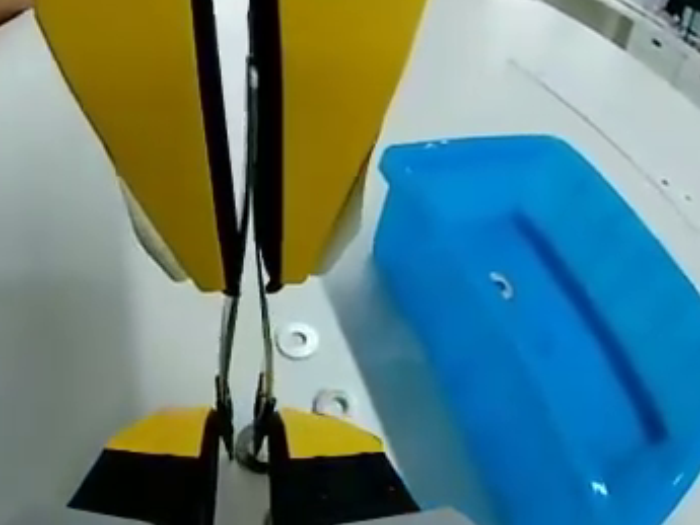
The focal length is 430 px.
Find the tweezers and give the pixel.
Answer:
[228,335]

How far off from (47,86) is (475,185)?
31.7cm

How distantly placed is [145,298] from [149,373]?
34 mm

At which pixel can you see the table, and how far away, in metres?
(5, 353), 0.124 metres

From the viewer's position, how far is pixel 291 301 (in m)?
0.174

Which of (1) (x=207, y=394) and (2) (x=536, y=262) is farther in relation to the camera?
(2) (x=536, y=262)

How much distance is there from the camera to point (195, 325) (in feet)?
0.514

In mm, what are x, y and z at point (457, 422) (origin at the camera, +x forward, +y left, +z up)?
(152, -43, -60)

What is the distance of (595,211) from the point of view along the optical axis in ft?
0.640

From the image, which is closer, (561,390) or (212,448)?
(212,448)

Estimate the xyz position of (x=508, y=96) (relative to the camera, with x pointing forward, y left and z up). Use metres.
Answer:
(0.368, -0.157, 0.150)

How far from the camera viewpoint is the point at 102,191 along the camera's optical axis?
0.630ft

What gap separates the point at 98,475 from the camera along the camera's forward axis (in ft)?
0.210

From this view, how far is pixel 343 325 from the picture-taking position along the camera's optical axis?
6.76 inches

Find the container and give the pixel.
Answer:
[623, 402]

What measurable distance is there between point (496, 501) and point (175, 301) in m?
0.146

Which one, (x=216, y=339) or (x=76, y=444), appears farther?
(x=216, y=339)

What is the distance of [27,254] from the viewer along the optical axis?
0.511ft

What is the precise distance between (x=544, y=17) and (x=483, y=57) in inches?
19.82

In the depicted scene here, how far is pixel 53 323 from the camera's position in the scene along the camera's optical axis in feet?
0.456
